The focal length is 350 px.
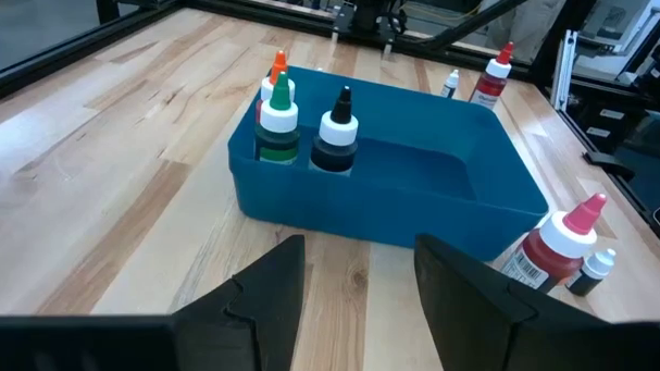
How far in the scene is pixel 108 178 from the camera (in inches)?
12.20

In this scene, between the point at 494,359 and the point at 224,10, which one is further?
the point at 224,10

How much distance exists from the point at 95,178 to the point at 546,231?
0.354 meters

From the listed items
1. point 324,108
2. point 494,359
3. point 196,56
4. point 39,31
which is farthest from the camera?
point 39,31

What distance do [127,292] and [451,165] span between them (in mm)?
350

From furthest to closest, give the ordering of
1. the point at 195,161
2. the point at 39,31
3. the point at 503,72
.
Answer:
the point at 39,31
the point at 503,72
the point at 195,161

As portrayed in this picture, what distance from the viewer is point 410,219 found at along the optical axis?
0.279 m

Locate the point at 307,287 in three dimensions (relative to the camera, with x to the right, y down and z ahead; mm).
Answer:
(-17, 76, 260)

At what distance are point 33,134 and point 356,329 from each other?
1.151ft

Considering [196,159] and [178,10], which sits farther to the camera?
[178,10]

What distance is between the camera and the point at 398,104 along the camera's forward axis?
1.344 feet

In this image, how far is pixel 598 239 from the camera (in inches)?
14.22

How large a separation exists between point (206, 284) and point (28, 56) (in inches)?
15.49

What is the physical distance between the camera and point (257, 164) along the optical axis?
0.836 feet

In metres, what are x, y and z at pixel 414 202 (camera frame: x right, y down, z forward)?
(0.064, 0.013, 0.266)

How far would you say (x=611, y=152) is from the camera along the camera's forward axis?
2.500 feet

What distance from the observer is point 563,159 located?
0.485 meters

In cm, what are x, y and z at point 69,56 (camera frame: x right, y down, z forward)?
(-33.8, -16.7, 45.4)

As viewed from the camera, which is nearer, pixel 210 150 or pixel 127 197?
pixel 127 197

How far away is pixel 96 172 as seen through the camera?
31.3 centimetres

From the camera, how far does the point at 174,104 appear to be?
0.419 m

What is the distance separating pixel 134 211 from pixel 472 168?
34.7cm

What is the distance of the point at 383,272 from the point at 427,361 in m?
0.073
